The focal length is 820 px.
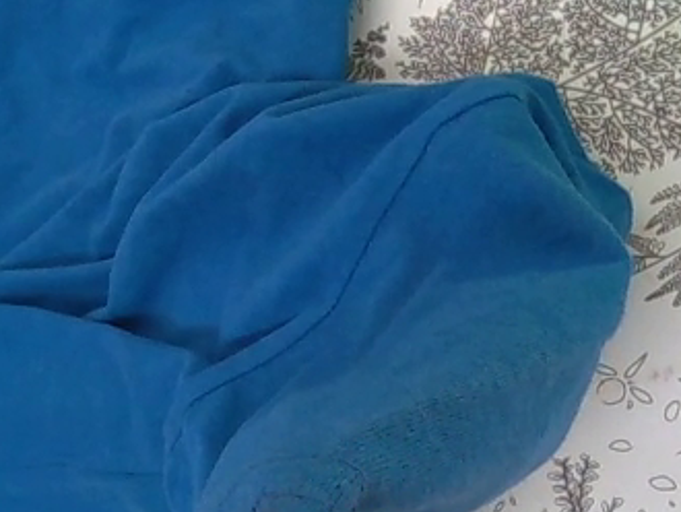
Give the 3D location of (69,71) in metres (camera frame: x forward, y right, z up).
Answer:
(0.385, -0.130, 0.088)

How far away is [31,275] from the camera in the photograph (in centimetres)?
35.9

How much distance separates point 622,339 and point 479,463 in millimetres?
127

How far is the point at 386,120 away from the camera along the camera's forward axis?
0.825 feet

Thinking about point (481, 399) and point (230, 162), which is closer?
point (481, 399)

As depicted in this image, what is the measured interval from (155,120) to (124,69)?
0.183ft

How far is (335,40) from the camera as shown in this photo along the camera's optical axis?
306 millimetres

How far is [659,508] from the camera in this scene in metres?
0.23

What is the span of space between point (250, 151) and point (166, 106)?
0.277 ft

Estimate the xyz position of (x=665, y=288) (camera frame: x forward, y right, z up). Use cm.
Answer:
(24.3, 9.6, -1.0)

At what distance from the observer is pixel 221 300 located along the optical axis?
29.4 centimetres

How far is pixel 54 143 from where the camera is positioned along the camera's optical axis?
387mm

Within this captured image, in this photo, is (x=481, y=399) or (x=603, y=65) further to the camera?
(x=603, y=65)

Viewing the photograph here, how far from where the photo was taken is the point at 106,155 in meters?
0.36

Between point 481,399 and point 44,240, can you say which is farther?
point 44,240

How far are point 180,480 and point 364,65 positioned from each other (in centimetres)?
16.9

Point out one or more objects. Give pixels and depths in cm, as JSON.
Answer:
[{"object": "inside-out t-shirt", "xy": [166, 252], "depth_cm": 29.7}]

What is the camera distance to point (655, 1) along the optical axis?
0.852ft
